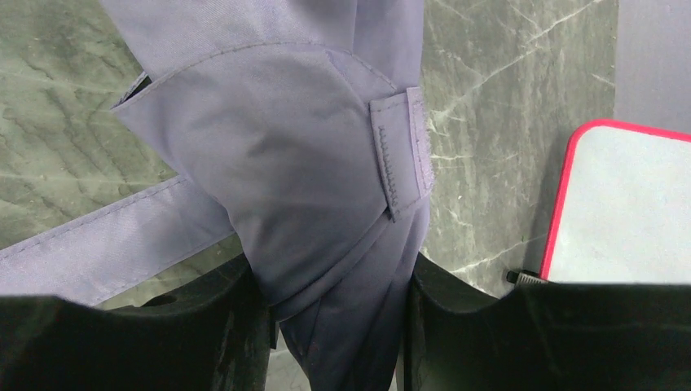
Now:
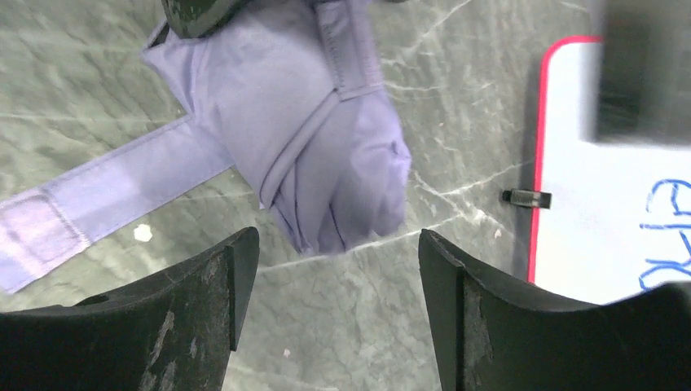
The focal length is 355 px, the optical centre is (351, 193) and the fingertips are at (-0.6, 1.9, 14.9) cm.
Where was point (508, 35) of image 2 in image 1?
[539, 104]
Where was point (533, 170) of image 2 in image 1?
[542, 251]
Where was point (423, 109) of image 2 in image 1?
[444, 180]
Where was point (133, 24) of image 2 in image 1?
[122, 57]
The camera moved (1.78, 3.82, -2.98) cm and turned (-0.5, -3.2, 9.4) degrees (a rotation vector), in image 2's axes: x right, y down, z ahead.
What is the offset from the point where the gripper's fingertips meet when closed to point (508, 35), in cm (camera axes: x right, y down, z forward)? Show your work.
In image 1: (539, 104)
Lens distortion: small
Without the rotation = (539, 104) rotated by (0.5, 3.2, -9.4) degrees = (547, 66)
Disparity in x = 547 - 508 = 39 px
Pixels from centre = 547 - 351 = 196 px
Depth = (focal length × move right - pixels from centre × move ahead) / disparity = (355 × 1.78 - 196 × (-2.98)) / 39 = (631.9 - (-584.08)) / 39 = 1215.98 / 39 = 31.2 cm
Right of the camera ≈ 13.9 cm
Down from the camera ≈ -14.1 cm
From the fingertips = (right, down, depth) - fingertips = (13.9, -14.1, 31.2) - (-0.6, 1.9, 14.9) = (14.5, -16.0, 16.3) cm
Would the fingertips close on that exact spot? no
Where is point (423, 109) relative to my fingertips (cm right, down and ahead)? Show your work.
In image 1: (444, 180)
Lens distortion: small
Without the rotation = (444, 180) rotated by (0.5, 3.2, -9.4) degrees = (462, 160)
Disparity in y = 160 - 109 = 51 px
Pixels from centre = 160 - 193 = -33 px
Depth = (focal length × move down - pixels from centre × move ahead) / disparity = (355 × 3.82 - (-33) × (-2.98)) / 51 = (1356.1 - 98.34) / 51 = 1257.76 / 51 = 24.7 cm
Right of the camera = (x - centre x) × depth / focal length = (423 - 351) × 24.7 / 355 = 5.0 cm
Down from the camera = (y - centre y) × depth / focal length = (109 - 193) × 24.7 / 355 = -5.8 cm
From the fingertips = (right, down, depth) - fingertips = (5.0, -5.8, 24.7) - (-0.6, 1.9, 14.9) = (5.6, -7.7, 9.8) cm
Would the fingertips close on that exact spot? no
